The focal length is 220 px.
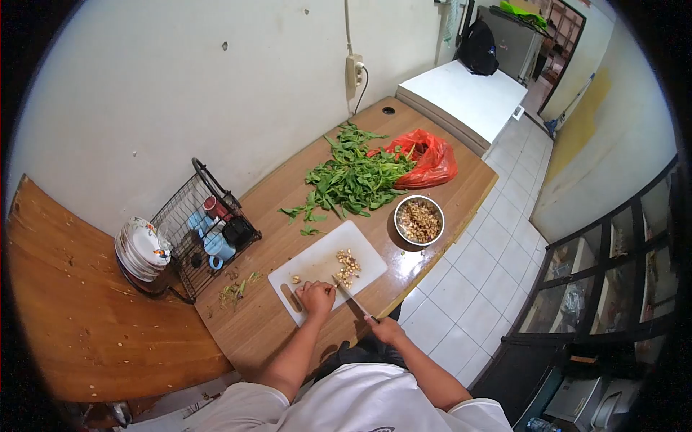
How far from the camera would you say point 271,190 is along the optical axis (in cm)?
87.6

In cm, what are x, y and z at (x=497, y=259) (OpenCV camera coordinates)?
(117.8, 29.2, 140.3)

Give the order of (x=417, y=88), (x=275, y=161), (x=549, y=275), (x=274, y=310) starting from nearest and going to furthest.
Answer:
(x=274, y=310)
(x=275, y=161)
(x=417, y=88)
(x=549, y=275)

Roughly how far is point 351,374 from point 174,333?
573mm

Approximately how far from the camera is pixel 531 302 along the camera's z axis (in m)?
1.14

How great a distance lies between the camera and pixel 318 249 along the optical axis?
30.37 inches

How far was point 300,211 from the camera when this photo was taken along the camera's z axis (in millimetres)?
827

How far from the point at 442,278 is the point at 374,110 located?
3.802 ft

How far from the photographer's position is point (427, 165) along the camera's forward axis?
78.8 centimetres

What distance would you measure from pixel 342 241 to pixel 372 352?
1.295 ft

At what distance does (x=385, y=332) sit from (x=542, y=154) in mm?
2920

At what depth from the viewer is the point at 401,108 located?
1.03 m

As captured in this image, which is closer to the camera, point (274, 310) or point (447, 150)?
point (274, 310)

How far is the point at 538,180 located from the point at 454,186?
189.9cm

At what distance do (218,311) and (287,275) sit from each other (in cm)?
31.9

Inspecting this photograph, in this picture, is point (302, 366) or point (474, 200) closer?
point (302, 366)

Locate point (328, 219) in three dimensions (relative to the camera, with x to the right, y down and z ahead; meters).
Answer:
(-0.063, -0.008, 0.818)

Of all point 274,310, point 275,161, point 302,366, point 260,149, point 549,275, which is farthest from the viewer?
point 549,275

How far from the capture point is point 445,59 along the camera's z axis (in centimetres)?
114.6

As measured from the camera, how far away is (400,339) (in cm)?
50.9

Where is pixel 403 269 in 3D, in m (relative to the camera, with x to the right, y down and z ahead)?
(0.203, 0.168, 0.740)

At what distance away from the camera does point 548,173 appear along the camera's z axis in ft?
5.57

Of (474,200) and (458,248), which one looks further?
(458,248)
